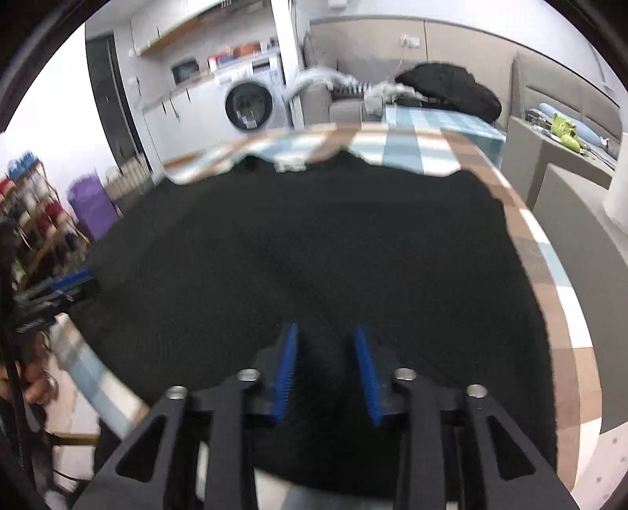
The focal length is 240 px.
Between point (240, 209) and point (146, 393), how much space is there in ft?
0.754

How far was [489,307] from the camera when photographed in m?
0.137

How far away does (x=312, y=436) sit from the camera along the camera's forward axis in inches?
4.20

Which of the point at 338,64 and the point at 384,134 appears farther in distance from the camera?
the point at 338,64

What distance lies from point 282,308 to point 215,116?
2821mm

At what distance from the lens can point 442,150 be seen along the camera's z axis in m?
0.384

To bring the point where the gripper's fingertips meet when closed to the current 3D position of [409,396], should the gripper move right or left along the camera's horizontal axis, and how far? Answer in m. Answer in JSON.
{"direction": "right", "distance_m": 0.028}

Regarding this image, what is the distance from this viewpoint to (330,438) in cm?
10.5

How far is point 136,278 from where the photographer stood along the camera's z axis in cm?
21.9

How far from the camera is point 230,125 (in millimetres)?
2135

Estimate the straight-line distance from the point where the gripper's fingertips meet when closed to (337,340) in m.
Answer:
0.022

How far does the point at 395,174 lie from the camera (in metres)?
0.289

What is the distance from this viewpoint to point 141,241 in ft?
0.902

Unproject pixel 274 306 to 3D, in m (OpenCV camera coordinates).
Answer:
(-0.034, 0.027, 0.172)

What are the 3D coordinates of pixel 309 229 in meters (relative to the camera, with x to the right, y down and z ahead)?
(-0.011, -0.039, 0.228)

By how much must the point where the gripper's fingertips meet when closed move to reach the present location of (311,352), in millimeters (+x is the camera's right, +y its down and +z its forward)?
(-7, 14, 12)

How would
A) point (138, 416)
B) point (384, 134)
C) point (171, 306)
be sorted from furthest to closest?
1. point (384, 134)
2. point (171, 306)
3. point (138, 416)

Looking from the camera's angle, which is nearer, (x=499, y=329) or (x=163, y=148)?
(x=499, y=329)

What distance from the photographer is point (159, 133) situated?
230.0cm

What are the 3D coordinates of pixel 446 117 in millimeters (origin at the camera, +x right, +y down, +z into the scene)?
(766, -933, 1097)

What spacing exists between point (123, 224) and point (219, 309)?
1.160 feet

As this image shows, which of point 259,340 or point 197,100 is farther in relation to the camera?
point 197,100

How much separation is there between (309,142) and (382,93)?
141.5 cm

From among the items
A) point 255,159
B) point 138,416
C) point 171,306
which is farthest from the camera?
point 255,159

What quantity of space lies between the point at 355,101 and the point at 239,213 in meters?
1.880

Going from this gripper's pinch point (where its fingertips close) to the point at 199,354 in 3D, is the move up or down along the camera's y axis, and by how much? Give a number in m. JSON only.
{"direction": "down", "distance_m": 0.024}

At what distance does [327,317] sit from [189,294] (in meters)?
0.126
